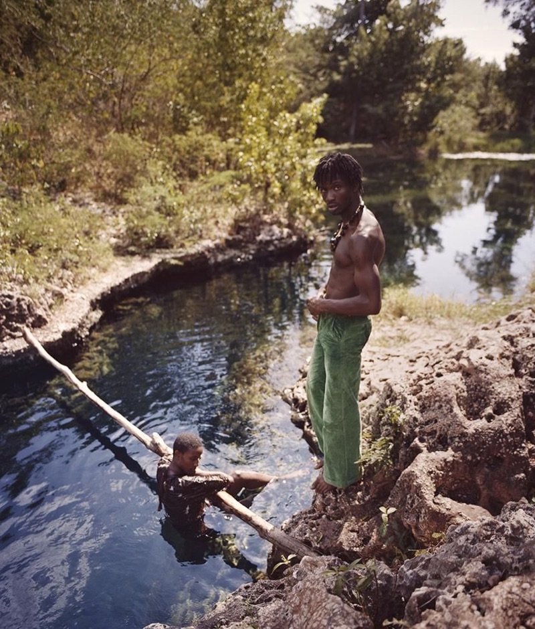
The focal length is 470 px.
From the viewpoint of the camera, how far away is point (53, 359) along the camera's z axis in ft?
21.5

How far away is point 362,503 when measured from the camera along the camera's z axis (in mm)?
3727

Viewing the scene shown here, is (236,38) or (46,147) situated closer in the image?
(46,147)

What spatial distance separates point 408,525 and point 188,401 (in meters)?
3.75

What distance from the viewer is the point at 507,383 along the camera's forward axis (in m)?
3.60

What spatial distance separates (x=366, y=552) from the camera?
10.8ft

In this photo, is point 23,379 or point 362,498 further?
point 23,379

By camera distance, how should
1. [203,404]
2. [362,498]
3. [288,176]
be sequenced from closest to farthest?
[362,498] < [203,404] < [288,176]

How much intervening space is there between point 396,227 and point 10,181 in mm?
12224

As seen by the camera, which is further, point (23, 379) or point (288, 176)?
point (288, 176)

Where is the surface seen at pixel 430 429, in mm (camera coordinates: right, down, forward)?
(1251, 881, 3615)

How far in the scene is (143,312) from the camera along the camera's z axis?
9.35 metres

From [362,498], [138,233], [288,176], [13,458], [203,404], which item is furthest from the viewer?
[288,176]

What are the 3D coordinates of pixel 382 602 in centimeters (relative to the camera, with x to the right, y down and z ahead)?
(55, 137, 225)

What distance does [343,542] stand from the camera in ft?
11.3

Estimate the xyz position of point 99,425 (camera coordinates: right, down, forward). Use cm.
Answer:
(-207, 137, 580)

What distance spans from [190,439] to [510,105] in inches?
2161

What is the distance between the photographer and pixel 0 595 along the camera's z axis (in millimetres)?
3617

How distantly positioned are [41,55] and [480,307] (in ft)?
43.0

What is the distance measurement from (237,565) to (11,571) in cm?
183

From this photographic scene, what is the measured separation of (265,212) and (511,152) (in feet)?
110

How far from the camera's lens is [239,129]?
642 inches

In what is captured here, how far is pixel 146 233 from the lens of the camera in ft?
37.3
